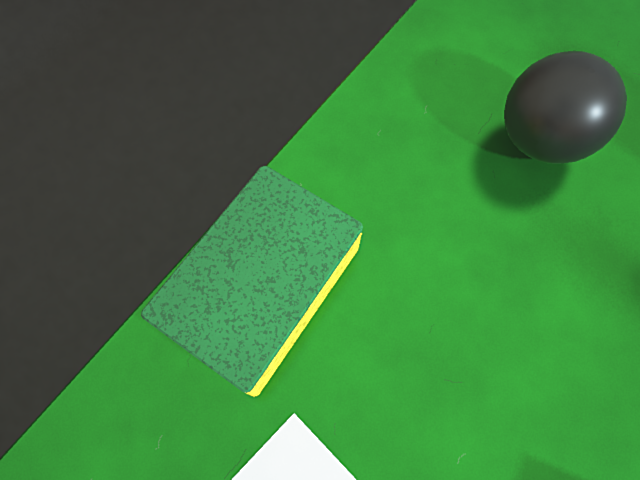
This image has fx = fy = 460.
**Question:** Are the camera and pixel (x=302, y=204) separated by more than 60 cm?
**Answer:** No.

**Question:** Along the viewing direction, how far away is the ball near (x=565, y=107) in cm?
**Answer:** The camera sees the ball near (x=565, y=107) at a depth of 25.7 cm.

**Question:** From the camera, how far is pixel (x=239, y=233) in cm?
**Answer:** From the viewpoint of this photo, pixel (x=239, y=233) is 25.3 cm away.

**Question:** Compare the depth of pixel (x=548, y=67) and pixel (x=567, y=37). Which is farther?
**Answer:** Of pixel (x=548, y=67) and pixel (x=567, y=37), the more remote from the camera is pixel (x=567, y=37).

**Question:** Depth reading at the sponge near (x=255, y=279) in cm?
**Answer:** The sponge near (x=255, y=279) has a depth from the camera of 24.3 cm.

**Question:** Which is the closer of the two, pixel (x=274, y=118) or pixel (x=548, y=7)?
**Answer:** Measured from the camera, the closer of pixel (x=274, y=118) and pixel (x=548, y=7) is pixel (x=548, y=7).

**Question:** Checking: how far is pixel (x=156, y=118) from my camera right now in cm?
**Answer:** The photo places pixel (x=156, y=118) at a depth of 117.7 cm.

